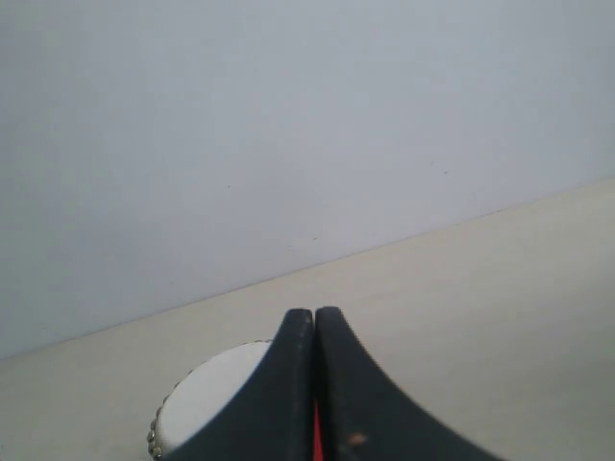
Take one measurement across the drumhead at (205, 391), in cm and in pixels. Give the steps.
Real span ≈ 9.2 cm
Edges: (159, 434), (260, 342)
Span in pixels = √((260 - 159)² + (434 - 342)²) = 137 px
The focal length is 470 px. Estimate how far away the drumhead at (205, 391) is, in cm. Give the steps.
Distance from the camera = focal length × real span / span in pixels = 470 × 9.2 / 137 = 31.6 cm
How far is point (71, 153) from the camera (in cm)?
62.7
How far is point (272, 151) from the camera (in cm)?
63.0
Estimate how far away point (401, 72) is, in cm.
59.4
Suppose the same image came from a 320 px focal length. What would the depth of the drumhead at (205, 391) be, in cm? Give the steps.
Distance from the camera = focal length × real span / span in pixels = 320 × 9.2 / 137 = 21.5 cm
